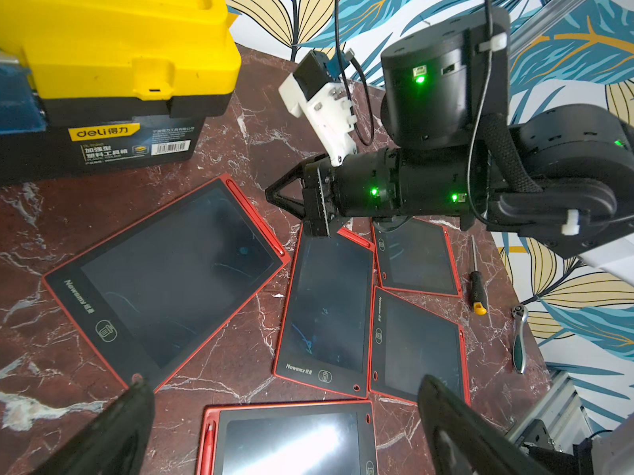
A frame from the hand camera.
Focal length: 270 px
### which way to nudge the arm for the writing tablet at (158, 285), left or right
Answer in a sentence.
The answer is left.

### Which side of the fingers is the stylus at (205, 460) on, and how far over? Answer in centimetres. Answer in a sentence.
My estimate is 7.6 cm left.

### What vertical offset, in the gripper frame, lies between the stylus at (205, 460) and the gripper's approach axis? Answer in centimetres. Tell me briefly.
Looks like 20.5 cm down.

### please estimate depth for the stylus at (205, 460)
Answer in centimetres. Answer in a sentence.
Its depth is about 25.3 cm.

### Given the gripper's current pointing direction, how far ahead of the fingertips is the writing tablet at (158, 285)? Answer in centimetres. Tell me briefly.
16.6 cm.

